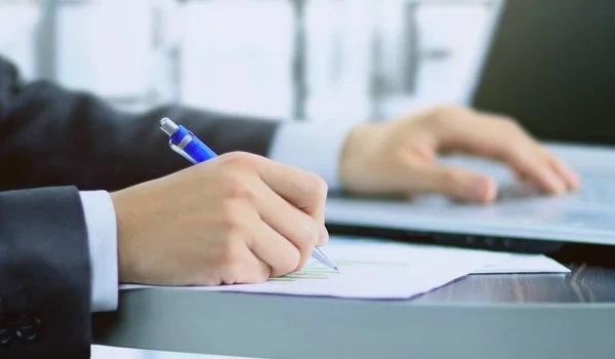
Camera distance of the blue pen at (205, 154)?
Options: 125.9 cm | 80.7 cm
80.7 cm
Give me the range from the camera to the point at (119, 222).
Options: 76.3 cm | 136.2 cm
76.3 cm
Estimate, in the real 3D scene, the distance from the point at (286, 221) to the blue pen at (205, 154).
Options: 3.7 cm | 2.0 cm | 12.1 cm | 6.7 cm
6.7 cm
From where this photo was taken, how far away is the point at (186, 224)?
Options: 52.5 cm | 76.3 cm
76.3 cm
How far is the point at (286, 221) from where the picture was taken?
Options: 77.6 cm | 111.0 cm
77.6 cm
